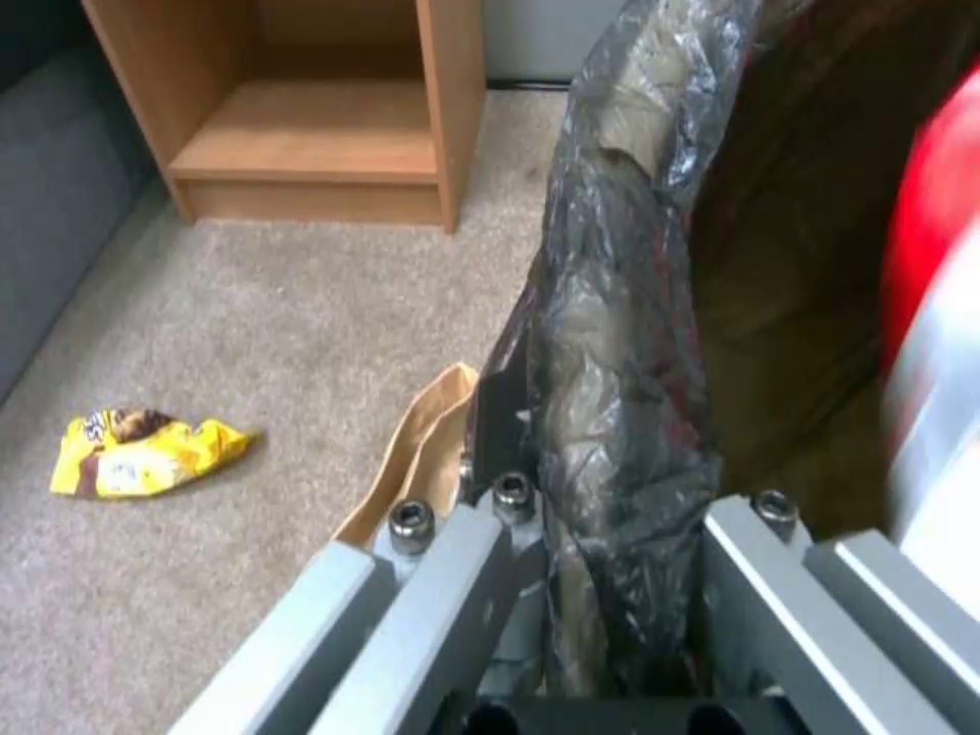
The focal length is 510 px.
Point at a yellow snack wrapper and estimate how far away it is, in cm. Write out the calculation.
Pixel: (120, 452)
Edges: (59, 453), (242, 453)
Size in pixels = 242 - 59 = 183 px
True size ≈ 17.0 cm
Distance from the camera = focal length * true size / size in pixels = 510 * 17.0 / 183 = 47.4 cm
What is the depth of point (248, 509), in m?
0.460
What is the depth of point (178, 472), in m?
0.457
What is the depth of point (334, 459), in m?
0.483
